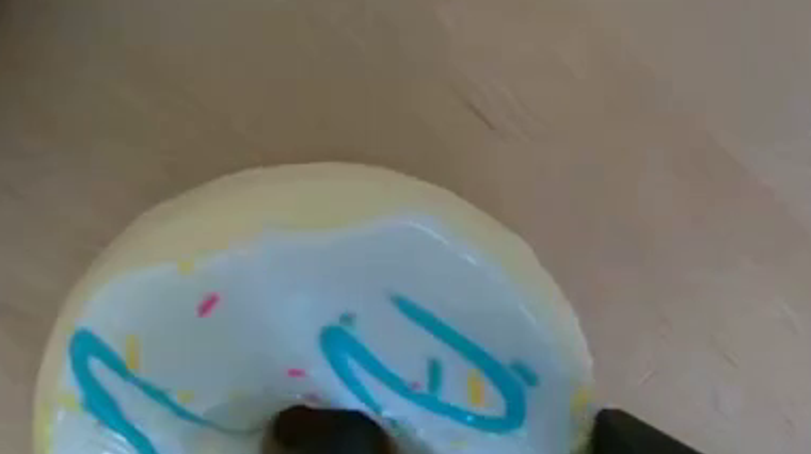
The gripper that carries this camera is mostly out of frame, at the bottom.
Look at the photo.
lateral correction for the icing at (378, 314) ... Left by 1.8cm
